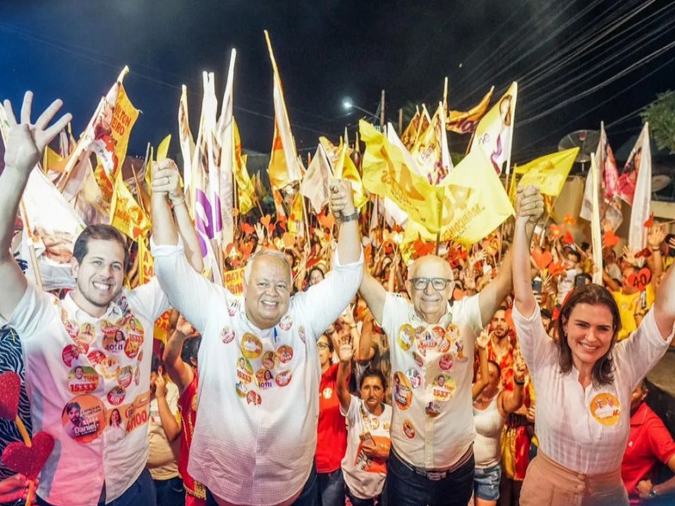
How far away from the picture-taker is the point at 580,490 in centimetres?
243

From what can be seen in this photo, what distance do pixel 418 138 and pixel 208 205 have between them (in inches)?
181

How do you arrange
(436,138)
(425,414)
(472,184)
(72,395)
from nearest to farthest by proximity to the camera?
(72,395) < (425,414) < (472,184) < (436,138)

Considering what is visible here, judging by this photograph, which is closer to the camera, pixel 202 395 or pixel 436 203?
pixel 202 395

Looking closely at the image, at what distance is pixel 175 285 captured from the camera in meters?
2.44

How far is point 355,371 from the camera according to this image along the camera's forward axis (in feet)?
11.7

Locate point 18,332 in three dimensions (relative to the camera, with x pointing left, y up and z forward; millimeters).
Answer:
(1455, -363, 2322)

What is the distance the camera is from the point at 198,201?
4.12m

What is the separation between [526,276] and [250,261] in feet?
4.60

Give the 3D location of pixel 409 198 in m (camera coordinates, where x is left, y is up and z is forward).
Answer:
(-0.52, 0.40, 3.67)

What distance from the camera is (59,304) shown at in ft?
8.10

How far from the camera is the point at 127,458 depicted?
8.18ft

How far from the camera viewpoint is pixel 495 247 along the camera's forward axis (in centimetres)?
787

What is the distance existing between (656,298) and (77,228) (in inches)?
134

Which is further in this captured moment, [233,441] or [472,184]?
[472,184]

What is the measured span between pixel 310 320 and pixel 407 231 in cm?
296

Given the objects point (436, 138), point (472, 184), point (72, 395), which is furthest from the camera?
point (436, 138)

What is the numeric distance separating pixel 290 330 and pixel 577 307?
4.71ft

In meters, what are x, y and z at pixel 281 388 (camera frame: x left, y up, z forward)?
(0.27, -0.67, 2.50)

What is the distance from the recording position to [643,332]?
96.2 inches

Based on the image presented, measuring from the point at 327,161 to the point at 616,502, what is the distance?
213 inches

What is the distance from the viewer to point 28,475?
225cm

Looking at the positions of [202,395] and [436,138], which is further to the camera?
[436,138]
